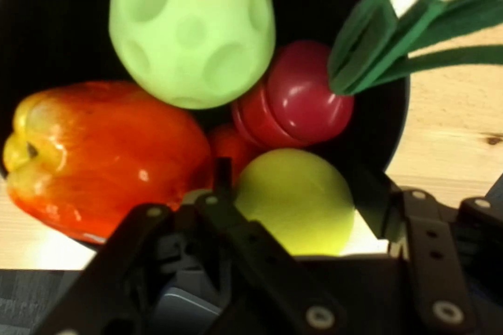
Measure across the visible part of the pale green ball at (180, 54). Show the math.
Actual size ≈ 5.7 cm
Opposite edges: (117, 54), (272, 54)
Apparent size = 272 − 117 = 155 px
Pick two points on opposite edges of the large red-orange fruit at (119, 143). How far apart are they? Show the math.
Actual size ≈ 7.4 cm
Opposite edges: (10, 196), (185, 112)
Apparent size = √((185 − 10)² + (196 − 112)²) = 194 px
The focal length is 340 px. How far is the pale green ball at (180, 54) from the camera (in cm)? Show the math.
Distance = focal length × actual size ÷ apparent size = 340 × 5.7 ÷ 155 = 12.5 cm
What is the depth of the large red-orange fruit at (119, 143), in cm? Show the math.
Distance = focal length × actual size ÷ apparent size = 340 × 7.4 ÷ 194 = 13.0 cm
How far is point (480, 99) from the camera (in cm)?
21.8
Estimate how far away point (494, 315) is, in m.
0.07
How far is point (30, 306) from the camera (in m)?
1.73
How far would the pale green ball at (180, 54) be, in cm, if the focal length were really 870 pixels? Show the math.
Distance = focal length × actual size ÷ apparent size = 870 × 5.7 ÷ 155 = 32.0 cm
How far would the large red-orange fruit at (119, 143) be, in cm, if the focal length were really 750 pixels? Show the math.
Distance = focal length × actual size ÷ apparent size = 750 × 7.4 ÷ 194 = 28.6 cm
